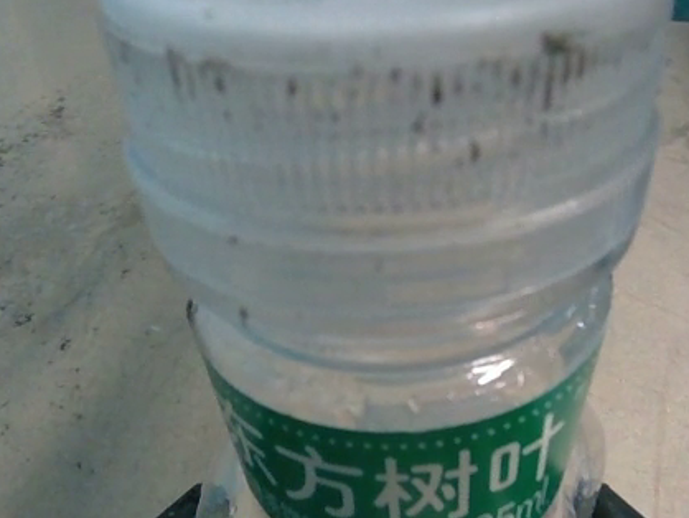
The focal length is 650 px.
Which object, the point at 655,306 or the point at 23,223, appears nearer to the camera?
the point at 655,306

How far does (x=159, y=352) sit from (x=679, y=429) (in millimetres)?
186

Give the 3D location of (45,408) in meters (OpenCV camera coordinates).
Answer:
(-0.103, 0.052, 0.227)

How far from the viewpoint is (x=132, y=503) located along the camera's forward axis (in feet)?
0.640

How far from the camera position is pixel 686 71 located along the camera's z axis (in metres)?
0.429

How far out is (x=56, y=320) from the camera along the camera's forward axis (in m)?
0.263

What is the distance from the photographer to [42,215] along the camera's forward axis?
324mm

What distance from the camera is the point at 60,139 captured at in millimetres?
387

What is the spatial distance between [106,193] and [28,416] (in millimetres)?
142

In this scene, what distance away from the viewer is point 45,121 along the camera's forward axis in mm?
407

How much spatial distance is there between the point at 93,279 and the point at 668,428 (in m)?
0.233

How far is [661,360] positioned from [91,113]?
1.160ft

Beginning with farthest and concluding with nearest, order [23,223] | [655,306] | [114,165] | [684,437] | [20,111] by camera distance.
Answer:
[20,111] > [114,165] > [23,223] > [655,306] > [684,437]

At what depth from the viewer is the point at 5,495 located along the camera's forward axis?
0.200 metres

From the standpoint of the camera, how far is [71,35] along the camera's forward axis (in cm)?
52.7

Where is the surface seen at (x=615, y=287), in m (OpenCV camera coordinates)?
(0.113, 0.012, 0.259)

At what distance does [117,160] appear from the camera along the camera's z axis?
1.196 feet

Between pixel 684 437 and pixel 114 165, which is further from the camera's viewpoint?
pixel 114 165

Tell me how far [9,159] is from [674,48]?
449 mm

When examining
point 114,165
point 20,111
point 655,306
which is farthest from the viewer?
point 20,111

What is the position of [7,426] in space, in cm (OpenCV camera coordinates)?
(-11.3, 5.7, 22.2)

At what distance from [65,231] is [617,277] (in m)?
0.250
